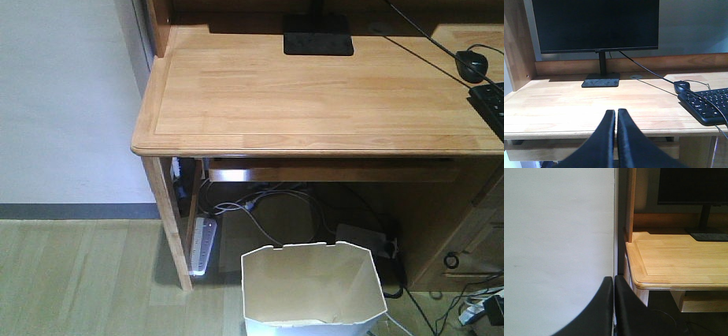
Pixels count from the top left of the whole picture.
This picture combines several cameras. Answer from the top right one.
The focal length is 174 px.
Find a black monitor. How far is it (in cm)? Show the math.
Location: (596, 24)
Opposite edges: (539, 43), (658, 43)
Apparent size = 658 − 539 = 119 px
Real size ≈ 52.5 cm
Depth = focal length × real size ÷ apparent size = 174 × 52.5 ÷ 119 = 76.8 cm
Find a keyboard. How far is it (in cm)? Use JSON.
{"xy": [707, 105], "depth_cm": 53.8}
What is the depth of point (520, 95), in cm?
74.7
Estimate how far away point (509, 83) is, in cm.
80.3
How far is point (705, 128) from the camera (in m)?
0.484
